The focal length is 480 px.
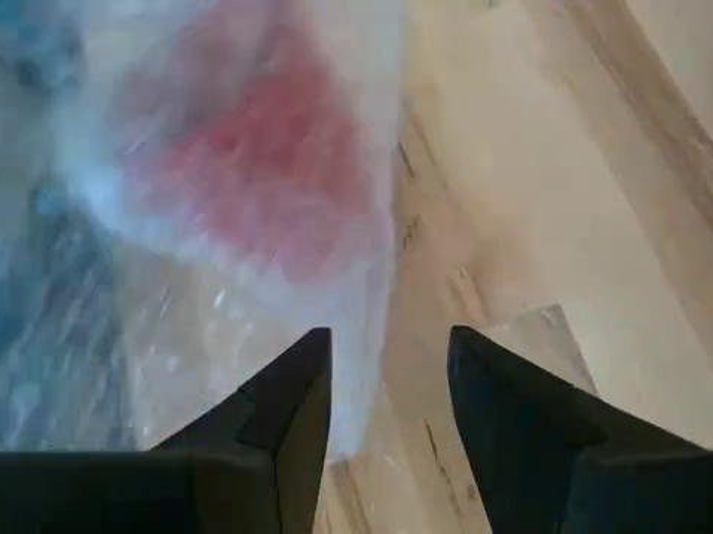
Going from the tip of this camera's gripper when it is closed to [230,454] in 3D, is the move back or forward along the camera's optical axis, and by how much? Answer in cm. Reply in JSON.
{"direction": "back", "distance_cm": 5.6}

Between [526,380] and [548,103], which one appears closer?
[526,380]

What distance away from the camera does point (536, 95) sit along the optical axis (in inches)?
9.48

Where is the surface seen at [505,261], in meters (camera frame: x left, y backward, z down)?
(-0.069, -0.220, -0.002)

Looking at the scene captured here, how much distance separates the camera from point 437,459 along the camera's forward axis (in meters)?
0.203

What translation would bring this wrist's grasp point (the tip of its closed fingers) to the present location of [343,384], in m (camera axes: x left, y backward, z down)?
(0.015, -0.112, 0.036)

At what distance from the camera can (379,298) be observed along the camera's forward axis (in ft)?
0.754

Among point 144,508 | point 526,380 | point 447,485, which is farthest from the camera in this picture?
point 447,485

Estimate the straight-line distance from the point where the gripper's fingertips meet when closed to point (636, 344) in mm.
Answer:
138

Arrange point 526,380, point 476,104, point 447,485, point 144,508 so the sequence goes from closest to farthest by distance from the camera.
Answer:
point 144,508 < point 526,380 < point 447,485 < point 476,104

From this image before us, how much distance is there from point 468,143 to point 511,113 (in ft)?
0.085

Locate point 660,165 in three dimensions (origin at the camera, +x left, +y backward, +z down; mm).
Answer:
(-136, -215, -46)

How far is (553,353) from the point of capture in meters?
0.203

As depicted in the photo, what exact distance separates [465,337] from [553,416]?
33mm

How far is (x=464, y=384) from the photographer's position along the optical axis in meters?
0.093

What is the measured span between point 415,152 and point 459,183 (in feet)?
0.098

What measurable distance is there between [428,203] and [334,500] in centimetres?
14.4

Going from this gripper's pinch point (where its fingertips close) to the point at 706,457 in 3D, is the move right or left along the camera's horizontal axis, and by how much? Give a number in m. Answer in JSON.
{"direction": "right", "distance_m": 0.020}

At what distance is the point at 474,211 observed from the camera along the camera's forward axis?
0.758 ft

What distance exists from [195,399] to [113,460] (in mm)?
210

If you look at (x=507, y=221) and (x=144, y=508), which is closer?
(x=144, y=508)

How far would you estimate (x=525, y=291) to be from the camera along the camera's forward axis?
0.214m

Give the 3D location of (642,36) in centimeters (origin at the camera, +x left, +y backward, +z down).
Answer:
(-14.1, -23.6, -11.4)

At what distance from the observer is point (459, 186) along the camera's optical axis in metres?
0.237

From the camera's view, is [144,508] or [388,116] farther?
[388,116]

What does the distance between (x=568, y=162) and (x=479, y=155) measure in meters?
0.041

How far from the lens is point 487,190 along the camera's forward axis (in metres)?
0.232
